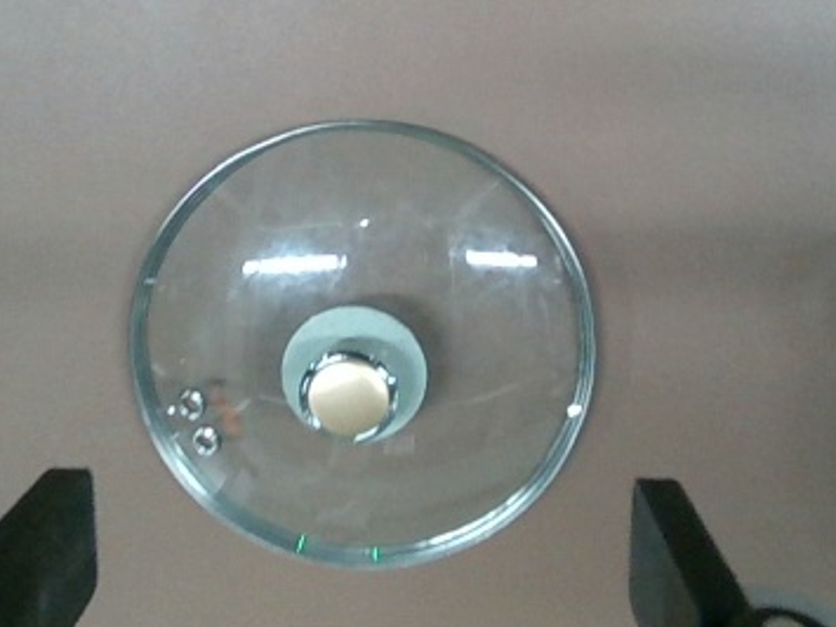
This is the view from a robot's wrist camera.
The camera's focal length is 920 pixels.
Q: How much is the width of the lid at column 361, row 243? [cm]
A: 24.3cm wide.
